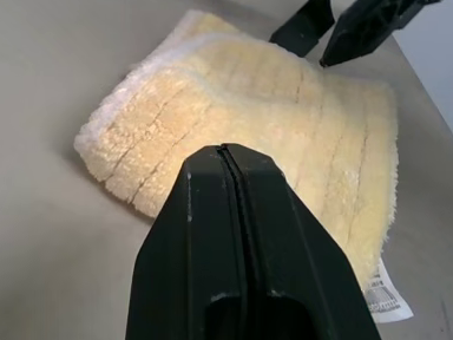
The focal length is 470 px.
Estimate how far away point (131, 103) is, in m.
0.175
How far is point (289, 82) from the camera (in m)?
0.246
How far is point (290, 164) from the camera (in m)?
0.188
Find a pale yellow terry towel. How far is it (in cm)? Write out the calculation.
Pixel: (315, 131)
Endpoints: (112, 92), (394, 186)
Apparent size = √((394 − 112)² + (186 − 92)²) = 297 px
Physical size ≈ 12.7 cm
Distance = focal length × physical size / apparent size = 470 × 12.7 / 297 = 20.1 cm
